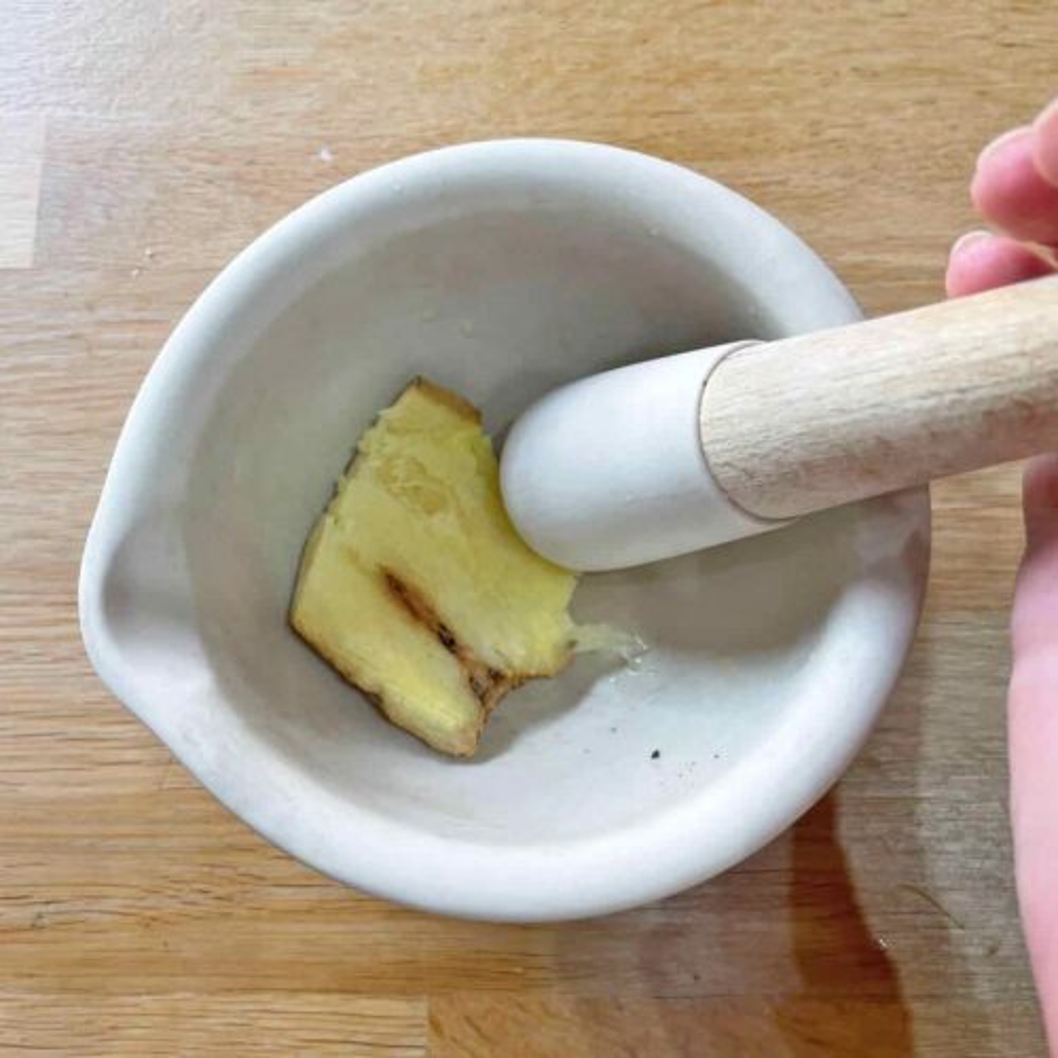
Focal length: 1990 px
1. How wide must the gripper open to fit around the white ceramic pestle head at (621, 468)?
0.031 m.
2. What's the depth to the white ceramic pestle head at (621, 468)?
0.314 m.
